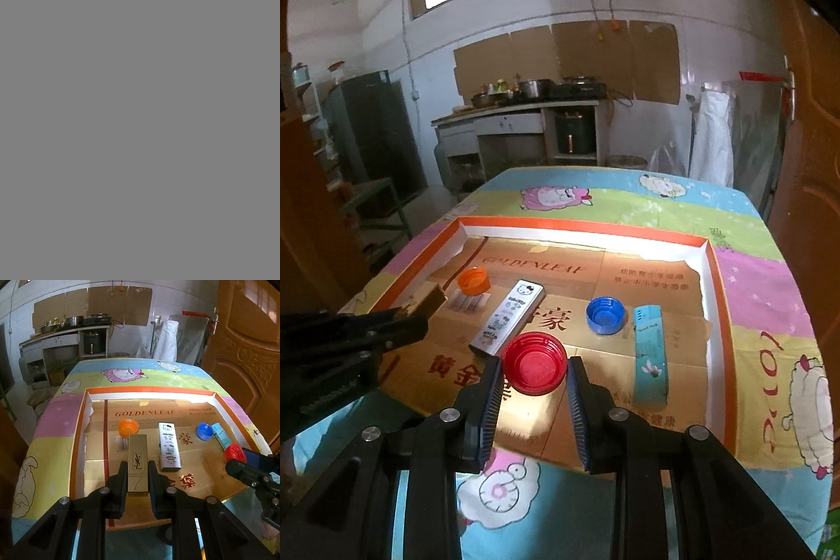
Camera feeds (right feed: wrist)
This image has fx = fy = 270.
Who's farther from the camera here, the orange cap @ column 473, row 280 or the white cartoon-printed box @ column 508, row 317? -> the orange cap
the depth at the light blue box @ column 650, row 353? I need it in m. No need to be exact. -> 0.17 m
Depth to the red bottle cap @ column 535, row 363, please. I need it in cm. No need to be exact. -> 12 cm
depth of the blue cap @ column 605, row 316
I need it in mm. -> 210 mm
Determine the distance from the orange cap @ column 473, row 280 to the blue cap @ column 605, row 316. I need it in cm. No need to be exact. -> 13 cm
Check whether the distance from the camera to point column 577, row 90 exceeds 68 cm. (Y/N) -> Y
